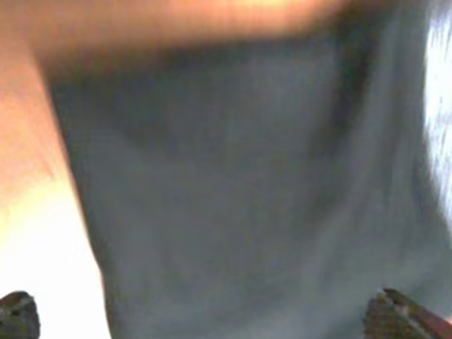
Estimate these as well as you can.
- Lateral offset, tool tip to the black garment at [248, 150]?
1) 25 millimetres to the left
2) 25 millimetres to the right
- 2
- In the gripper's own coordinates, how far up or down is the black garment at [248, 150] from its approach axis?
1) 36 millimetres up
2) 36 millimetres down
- 2
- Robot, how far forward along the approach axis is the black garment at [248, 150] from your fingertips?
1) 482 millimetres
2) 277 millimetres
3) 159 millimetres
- 3
